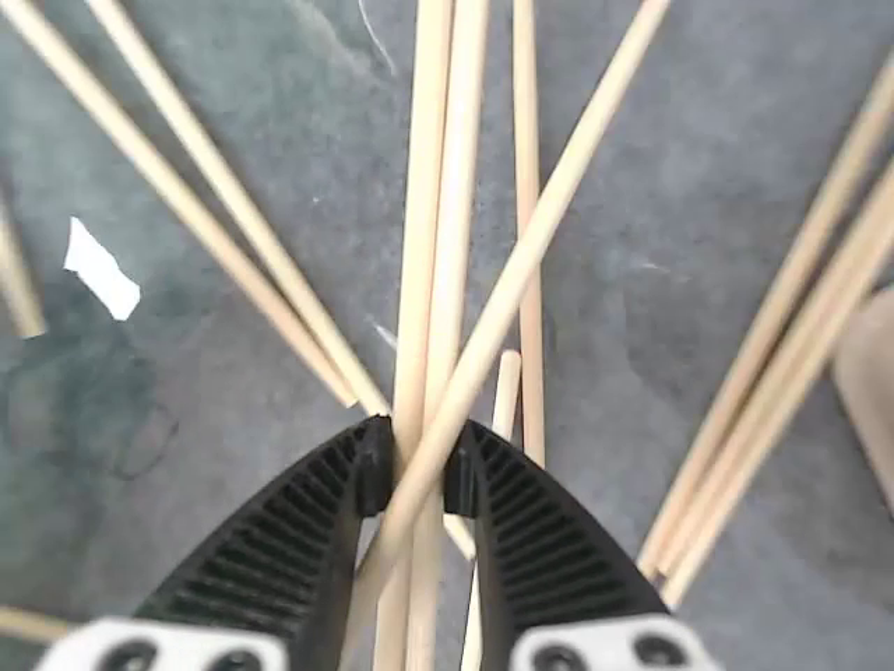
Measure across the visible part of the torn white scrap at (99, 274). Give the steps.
Physical size: about 2.4 cm
Endpoints: (68, 241), (132, 310)
Apparent size = sqrt((132 - 68)^2 + (310 - 241)^2) = 94 px
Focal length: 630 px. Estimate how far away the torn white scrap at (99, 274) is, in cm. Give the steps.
Depth = focal length * physical size / apparent size = 630 * 2.4 / 94 = 16.1 cm
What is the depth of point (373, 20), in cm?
15.7
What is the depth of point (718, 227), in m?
0.168
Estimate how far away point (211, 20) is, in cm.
15.7
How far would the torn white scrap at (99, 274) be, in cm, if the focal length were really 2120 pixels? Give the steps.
Depth = focal length * physical size / apparent size = 2120 * 2.4 / 94 = 54.1 cm
